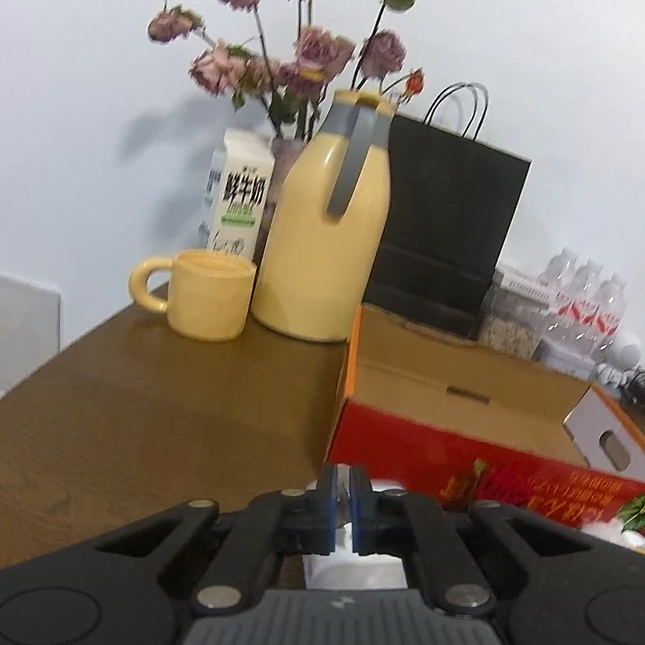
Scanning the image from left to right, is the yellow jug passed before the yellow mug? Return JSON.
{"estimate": "no"}
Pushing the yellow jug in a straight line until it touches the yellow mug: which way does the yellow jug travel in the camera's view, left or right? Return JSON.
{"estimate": "left"}
